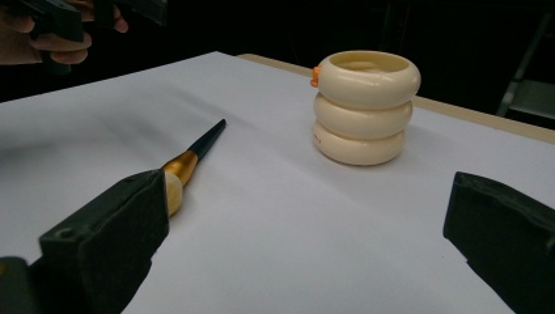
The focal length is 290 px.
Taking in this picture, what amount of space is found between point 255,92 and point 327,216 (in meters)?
0.30

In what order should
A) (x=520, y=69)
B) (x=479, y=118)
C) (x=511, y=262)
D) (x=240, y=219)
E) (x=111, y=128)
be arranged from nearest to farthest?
(x=511, y=262), (x=240, y=219), (x=111, y=128), (x=479, y=118), (x=520, y=69)

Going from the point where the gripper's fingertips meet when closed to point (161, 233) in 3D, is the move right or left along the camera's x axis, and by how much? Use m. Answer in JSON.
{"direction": "left", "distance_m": 0.042}

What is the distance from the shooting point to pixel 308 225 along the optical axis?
0.24 meters

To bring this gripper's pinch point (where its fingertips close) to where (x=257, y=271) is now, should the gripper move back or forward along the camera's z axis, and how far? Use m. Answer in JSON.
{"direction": "forward", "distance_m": 0.092}

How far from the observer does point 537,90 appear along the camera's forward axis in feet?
4.12

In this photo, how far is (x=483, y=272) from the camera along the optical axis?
73mm

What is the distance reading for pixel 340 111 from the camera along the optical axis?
0.900 feet

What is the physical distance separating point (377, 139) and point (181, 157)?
0.20 m

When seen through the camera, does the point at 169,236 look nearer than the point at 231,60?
Yes

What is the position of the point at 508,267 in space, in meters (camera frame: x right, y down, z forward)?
(0.054, 0.026, 0.066)

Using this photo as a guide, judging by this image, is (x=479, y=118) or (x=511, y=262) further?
(x=479, y=118)

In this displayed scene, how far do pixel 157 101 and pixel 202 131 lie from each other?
140 mm

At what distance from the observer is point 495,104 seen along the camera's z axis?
130.0 cm

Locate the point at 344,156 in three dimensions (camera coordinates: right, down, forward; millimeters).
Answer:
(70, 0, 296)

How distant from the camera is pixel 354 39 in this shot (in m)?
1.35

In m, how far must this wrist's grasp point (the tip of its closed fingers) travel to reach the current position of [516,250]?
0.07

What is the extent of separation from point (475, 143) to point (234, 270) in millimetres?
309

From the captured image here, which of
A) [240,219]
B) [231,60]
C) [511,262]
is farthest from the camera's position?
[231,60]

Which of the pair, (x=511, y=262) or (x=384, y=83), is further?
(x=384, y=83)

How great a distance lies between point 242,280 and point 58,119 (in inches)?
15.73

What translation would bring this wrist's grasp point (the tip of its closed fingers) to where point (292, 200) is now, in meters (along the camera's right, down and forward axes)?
(0.005, 0.034, 0.151)

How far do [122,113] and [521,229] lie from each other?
477 mm

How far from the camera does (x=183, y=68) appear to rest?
0.60 metres

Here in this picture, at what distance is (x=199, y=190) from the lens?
0.28 metres

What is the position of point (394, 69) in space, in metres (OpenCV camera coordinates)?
(0.123, -0.091, 0.297)

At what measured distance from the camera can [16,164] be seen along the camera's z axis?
0.33 meters
